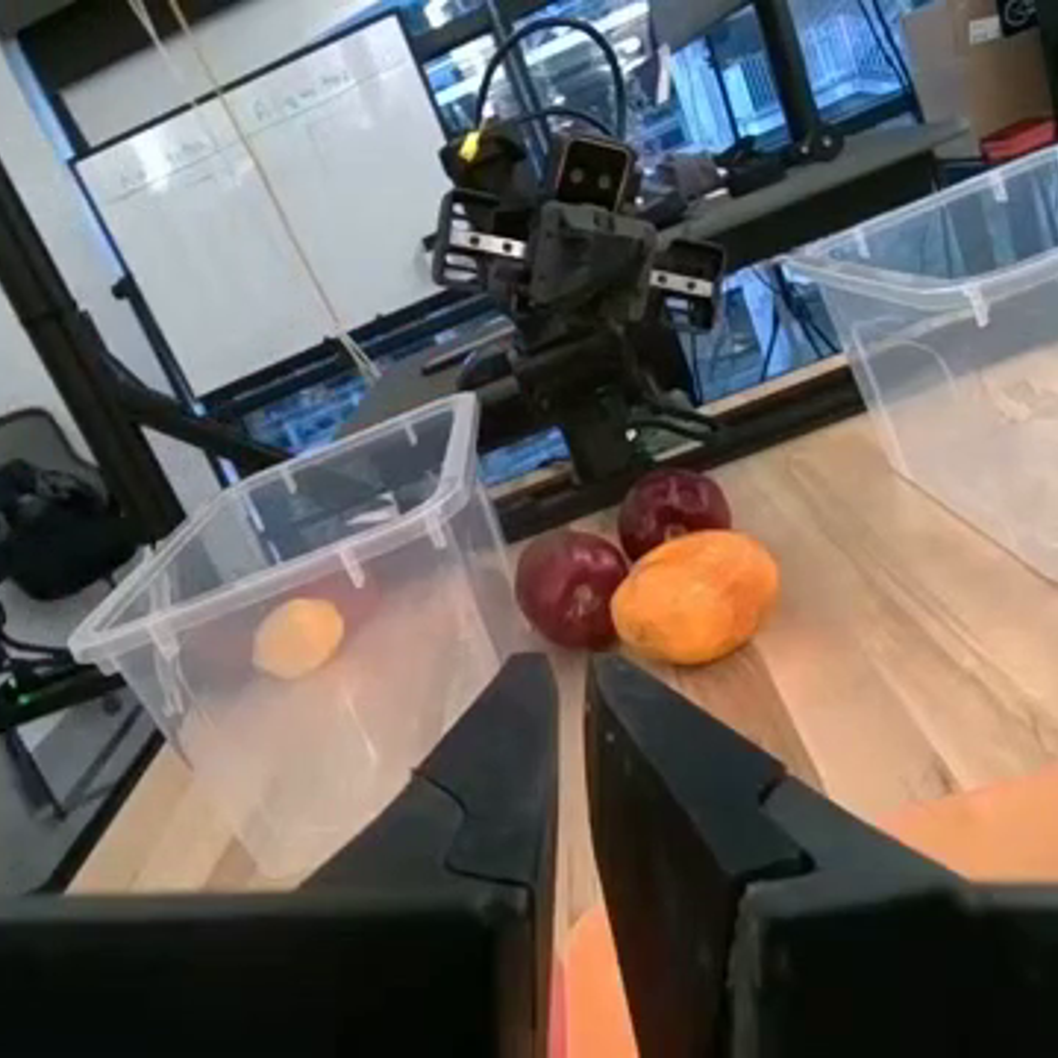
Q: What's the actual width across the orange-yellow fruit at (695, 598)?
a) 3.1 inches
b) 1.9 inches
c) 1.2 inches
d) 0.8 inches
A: a)
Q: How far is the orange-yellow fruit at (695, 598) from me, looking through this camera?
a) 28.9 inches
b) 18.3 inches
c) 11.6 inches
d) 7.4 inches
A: b)
